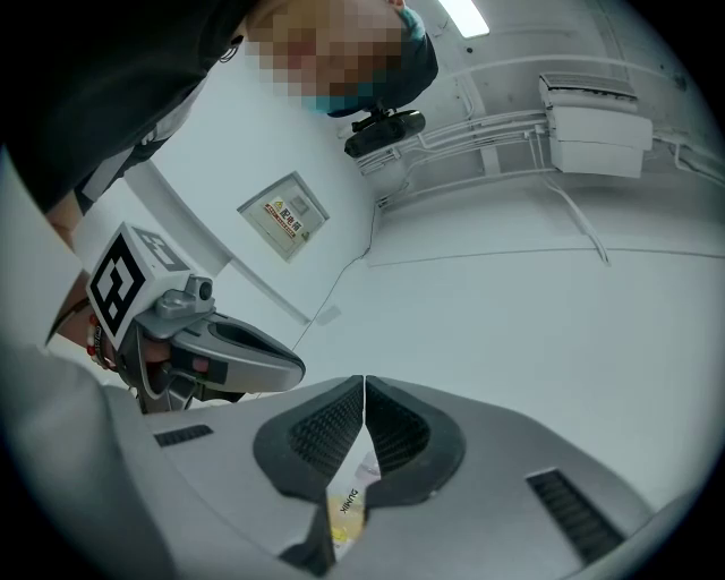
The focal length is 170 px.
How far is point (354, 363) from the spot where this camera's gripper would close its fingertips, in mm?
909

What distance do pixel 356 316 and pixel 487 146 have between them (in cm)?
187.9

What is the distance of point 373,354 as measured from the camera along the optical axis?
0.912m

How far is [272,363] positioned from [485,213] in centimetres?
159.5

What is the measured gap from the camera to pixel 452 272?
0.978 m

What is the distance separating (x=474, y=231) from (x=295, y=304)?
136.3 centimetres

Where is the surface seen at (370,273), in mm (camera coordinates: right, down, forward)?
(50, -123, 1398)

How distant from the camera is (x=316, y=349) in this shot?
3.792ft

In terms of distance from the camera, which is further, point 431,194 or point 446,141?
point 431,194

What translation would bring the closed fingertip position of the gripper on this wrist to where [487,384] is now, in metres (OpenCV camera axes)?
(0.486, 0.322, 0.426)

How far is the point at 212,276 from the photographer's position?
2.619ft

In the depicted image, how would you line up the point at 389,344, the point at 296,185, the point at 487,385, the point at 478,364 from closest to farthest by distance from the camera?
the point at 487,385 → the point at 478,364 → the point at 389,344 → the point at 296,185

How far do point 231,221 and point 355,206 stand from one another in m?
1.114

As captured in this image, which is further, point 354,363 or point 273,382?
point 354,363

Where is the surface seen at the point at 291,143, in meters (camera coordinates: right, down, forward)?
(-0.575, -1.144, 1.046)

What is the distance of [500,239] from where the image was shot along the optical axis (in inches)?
36.31

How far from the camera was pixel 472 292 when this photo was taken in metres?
0.821

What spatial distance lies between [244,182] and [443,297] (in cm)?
137.4

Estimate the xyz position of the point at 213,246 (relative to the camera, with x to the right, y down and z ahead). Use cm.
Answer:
(-87.9, -24.5, 79.0)

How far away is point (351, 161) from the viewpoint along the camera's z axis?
61.78 inches

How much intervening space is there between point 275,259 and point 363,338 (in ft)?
2.416

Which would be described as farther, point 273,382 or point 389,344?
point 389,344

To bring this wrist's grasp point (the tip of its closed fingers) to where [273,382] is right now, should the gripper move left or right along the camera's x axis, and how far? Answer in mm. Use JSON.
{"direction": "left", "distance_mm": 64}

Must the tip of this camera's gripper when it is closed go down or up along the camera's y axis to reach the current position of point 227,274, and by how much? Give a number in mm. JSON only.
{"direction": "up", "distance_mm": 132}

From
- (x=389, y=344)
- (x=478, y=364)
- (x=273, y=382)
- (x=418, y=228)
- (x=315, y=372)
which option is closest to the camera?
(x=273, y=382)

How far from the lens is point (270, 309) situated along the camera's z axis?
39.96 inches

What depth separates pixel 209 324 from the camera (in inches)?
4.45
